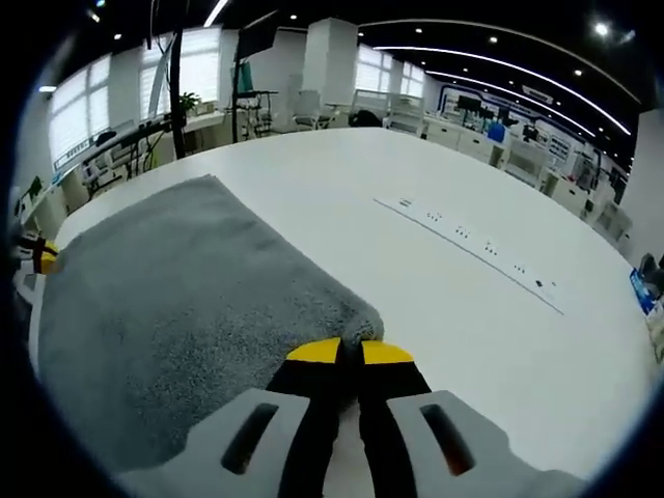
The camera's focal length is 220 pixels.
how far away is the point at (494, 97) from the camera in this shot
(in cm) Answer in JSON.
Answer: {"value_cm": 415.2}
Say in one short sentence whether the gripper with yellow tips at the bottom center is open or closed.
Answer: The gripper is closed, pinching the corner of the cloth.
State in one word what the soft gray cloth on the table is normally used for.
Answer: Drying
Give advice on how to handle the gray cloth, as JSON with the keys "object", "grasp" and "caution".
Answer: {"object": "gray cloth", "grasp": "pinch a corner or edge firmly", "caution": "move slowly so it does not slip or bunch up"}
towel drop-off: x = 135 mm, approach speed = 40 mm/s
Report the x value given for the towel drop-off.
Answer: 135 mm
Which one is closer up, the point at (306, 400) or the table located at (341, 197)? Answer in JSON.
Answer: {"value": "point at (306, 400)"}
